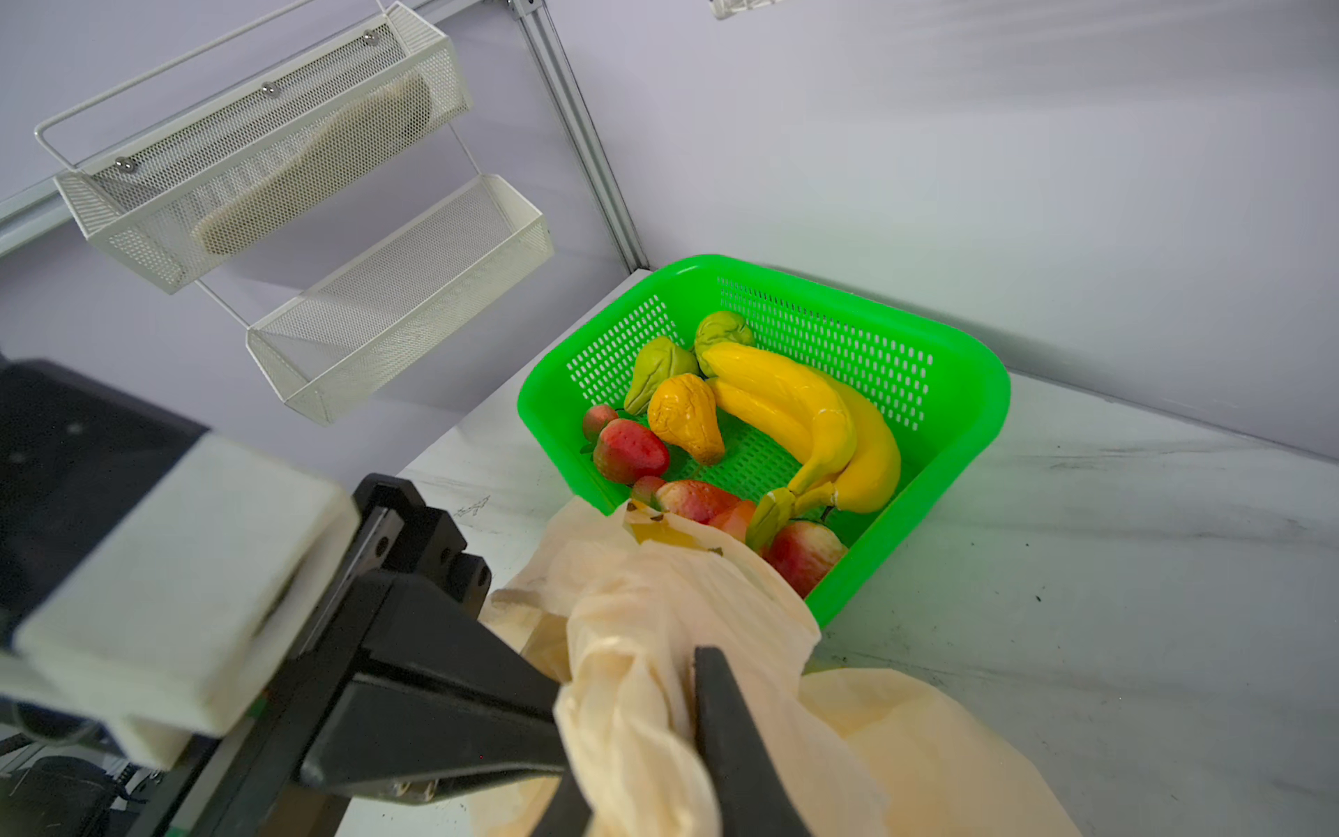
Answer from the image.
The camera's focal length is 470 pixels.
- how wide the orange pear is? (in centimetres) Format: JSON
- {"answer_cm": 6.1}
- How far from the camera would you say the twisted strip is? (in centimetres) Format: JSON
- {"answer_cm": 7.9}
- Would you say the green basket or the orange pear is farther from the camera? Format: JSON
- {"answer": "orange pear"}
